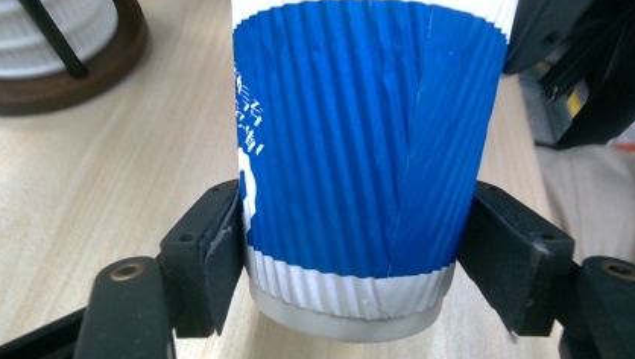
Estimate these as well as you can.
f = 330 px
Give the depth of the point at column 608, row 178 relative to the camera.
approximately 0.292 metres

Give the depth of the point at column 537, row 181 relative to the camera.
approximately 0.178 metres

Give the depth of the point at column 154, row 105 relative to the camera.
approximately 0.168 metres

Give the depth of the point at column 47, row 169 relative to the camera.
approximately 0.143 metres

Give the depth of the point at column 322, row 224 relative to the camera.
approximately 0.061 metres

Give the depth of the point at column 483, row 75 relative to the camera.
approximately 0.061 metres

